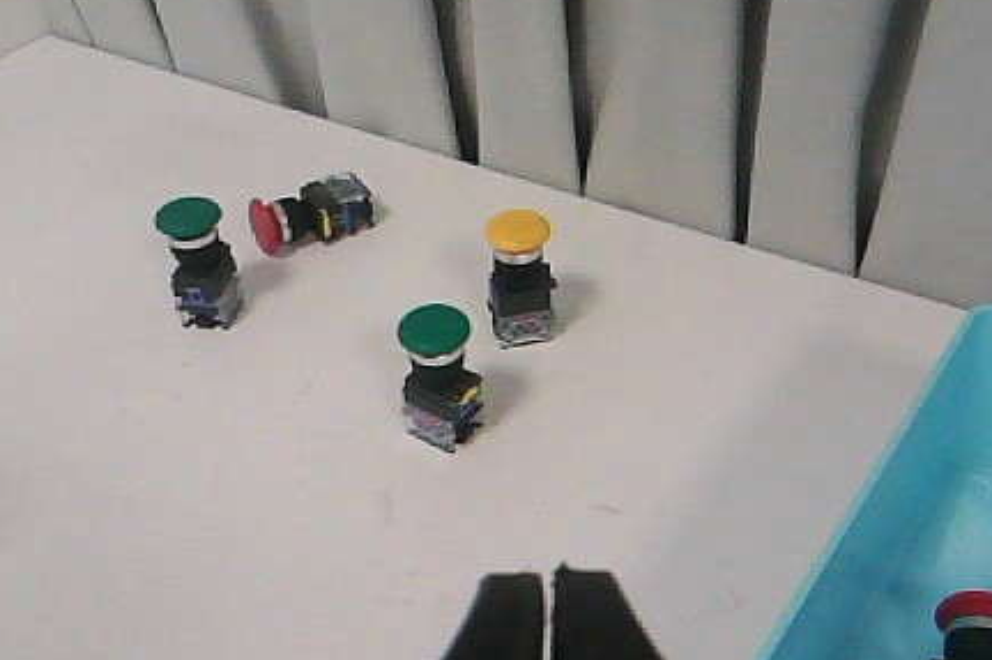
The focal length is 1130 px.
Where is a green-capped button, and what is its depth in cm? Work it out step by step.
Position in the image: (436, 327)
Opposite edges: (399, 331), (468, 331)
Size in pixels = 468 − 399 = 69 px
Real size ≈ 3.6 cm
Distance = focal length × real size ÷ size in pixels = 1130 × 3.6 ÷ 69 = 59.0 cm
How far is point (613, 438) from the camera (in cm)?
63.7
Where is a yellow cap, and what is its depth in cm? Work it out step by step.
Position in the image: (516, 233)
Opposite edges: (486, 232), (551, 232)
Size in pixels = 551 − 486 = 65 px
Real size ≈ 3.8 cm
Distance = focal length × real size ÷ size in pixels = 1130 × 3.8 ÷ 65 = 66.1 cm
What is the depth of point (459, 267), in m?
0.756
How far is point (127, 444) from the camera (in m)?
0.640
